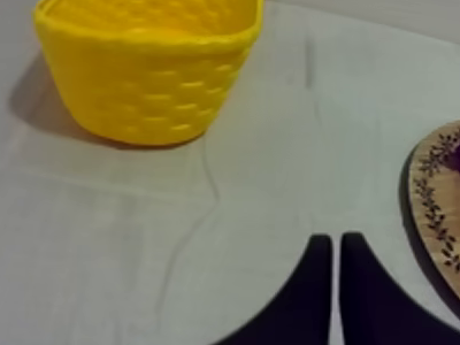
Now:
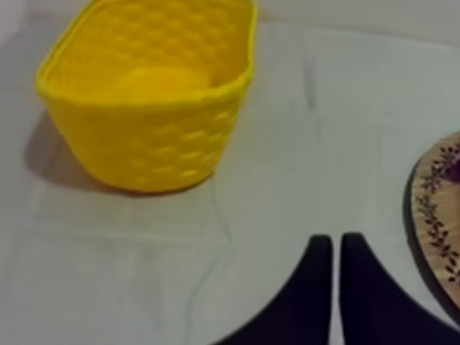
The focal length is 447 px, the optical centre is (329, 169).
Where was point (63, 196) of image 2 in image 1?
[45, 142]
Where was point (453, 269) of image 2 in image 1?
[450, 253]
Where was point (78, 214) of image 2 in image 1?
[58, 161]
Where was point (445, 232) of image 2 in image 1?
[442, 216]
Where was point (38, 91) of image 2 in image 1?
[35, 23]
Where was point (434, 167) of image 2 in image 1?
[432, 152]
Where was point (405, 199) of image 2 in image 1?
[402, 181]
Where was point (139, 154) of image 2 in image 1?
[132, 100]
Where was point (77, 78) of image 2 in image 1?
[75, 23]
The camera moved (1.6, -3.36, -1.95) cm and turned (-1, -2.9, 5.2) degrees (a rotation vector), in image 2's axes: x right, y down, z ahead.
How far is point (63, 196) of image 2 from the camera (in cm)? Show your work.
In image 1: (45, 142)
Lens distortion: too large to triangulate
Estimated depth ≈ 37.0 cm
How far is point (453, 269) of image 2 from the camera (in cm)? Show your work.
In image 1: (450, 253)
Lens distortion: too large to triangulate
Estimated depth ≈ 37.6 cm
